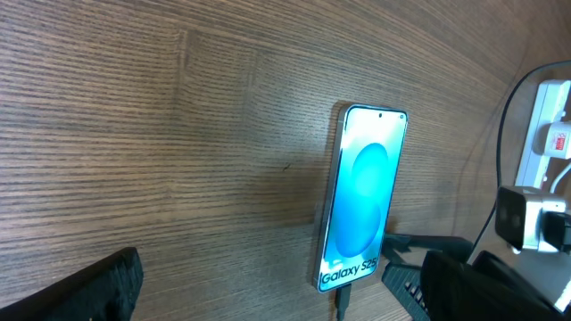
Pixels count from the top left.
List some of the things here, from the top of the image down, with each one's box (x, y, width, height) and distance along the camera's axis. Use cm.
white power strip: [515, 80, 56, 108]; 40.9 cm
smartphone: [314, 104, 94, 188]; 20.9 cm
black charging cable: [335, 284, 17, 37]; 24.5 cm

